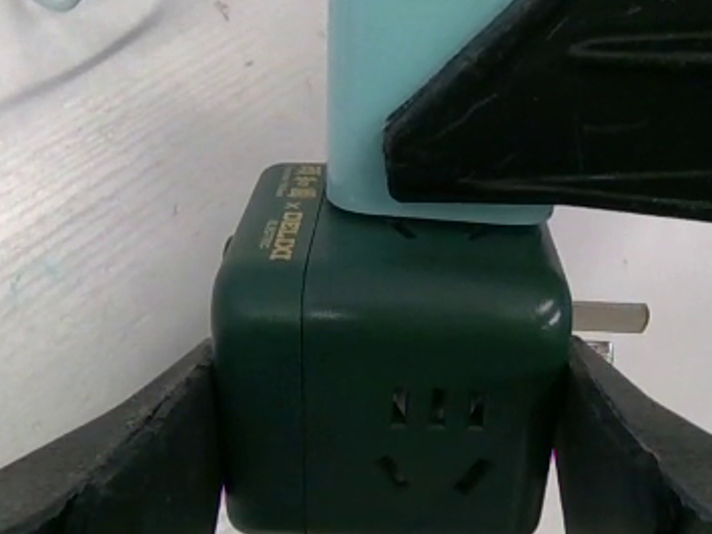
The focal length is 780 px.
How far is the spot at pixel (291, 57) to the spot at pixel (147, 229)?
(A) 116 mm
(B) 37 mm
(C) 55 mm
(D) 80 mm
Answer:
D
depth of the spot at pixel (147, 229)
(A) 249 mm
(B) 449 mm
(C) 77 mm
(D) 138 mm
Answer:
A
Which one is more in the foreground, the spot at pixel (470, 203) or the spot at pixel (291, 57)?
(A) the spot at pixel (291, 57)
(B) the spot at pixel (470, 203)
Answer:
B
